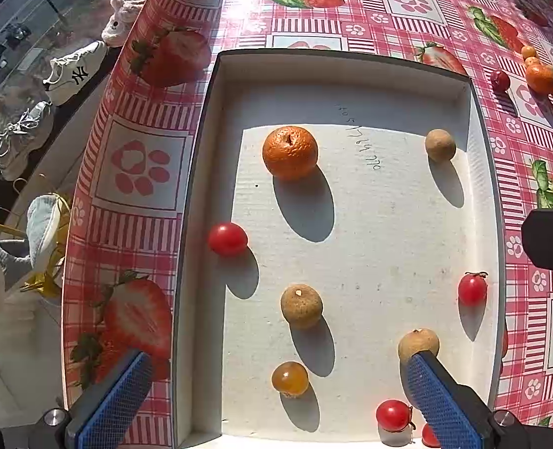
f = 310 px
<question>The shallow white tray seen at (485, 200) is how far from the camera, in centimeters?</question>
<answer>19.1 centimeters from the camera.</answer>
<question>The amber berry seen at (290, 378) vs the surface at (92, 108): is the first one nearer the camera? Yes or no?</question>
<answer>yes</answer>
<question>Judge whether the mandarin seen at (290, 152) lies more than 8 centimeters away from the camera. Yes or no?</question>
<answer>yes</answer>
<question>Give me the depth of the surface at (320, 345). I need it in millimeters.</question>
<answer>188 millimeters from the camera.</answer>
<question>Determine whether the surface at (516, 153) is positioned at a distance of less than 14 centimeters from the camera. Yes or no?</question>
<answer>no</answer>
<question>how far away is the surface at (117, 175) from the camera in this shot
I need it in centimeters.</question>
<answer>Roughly 20.2 centimeters from the viewpoint.</answer>
